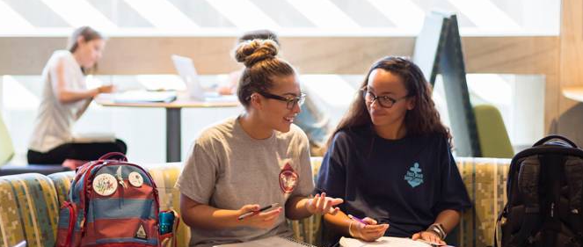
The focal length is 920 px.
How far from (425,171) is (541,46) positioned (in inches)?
120

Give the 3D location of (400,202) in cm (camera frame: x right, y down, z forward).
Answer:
(37, 27, 309)

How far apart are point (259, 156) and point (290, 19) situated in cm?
347

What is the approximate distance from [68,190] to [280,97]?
0.74 meters

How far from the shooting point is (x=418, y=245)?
2890 mm

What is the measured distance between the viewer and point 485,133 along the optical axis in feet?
16.9

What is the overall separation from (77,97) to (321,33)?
1.72 meters

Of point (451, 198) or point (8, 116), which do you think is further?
point (8, 116)

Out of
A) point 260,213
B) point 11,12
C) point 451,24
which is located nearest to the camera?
point 260,213

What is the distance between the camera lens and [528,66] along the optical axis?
594 cm

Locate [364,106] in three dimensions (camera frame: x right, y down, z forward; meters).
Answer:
(0.26, -0.06, 3.23)

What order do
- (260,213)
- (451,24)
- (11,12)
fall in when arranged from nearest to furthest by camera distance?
1. (260,213)
2. (451,24)
3. (11,12)

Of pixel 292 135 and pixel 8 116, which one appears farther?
pixel 8 116

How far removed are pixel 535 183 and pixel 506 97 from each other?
357 centimetres

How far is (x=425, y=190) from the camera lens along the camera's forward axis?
3123mm

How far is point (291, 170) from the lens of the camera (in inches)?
118

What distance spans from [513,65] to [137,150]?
2.64 m

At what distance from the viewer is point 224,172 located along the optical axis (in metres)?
2.90

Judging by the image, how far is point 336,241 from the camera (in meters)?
3.09

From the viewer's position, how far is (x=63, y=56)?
519cm

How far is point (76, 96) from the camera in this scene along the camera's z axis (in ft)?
17.0

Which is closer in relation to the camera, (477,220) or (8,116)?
(477,220)

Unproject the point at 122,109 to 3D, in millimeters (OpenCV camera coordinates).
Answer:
(-1176, -98, 6427)
